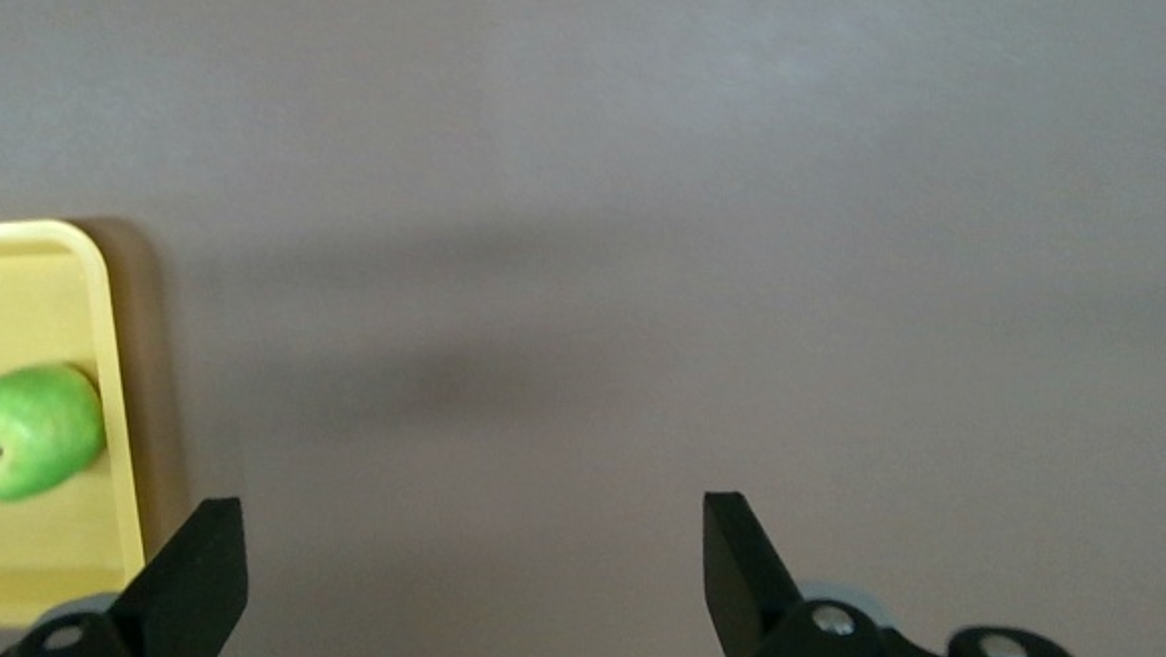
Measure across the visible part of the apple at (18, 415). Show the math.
Real span ≈ 7.3 cm
Opposite edges: (2, 374), (48, 489)
Span in pixels = √((48 - 2)² + (489 - 374)²) = 124 px
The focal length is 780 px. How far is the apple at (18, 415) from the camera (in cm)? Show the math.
Distance = focal length · real span / span in pixels = 780 · 7.3 / 124 = 45.9 cm
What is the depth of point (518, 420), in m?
0.477
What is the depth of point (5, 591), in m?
0.516
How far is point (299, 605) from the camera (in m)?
0.509
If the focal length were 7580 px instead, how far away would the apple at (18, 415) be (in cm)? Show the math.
Distance = focal length · real span / span in pixels = 7580 · 7.3 / 124 = 446.2 cm
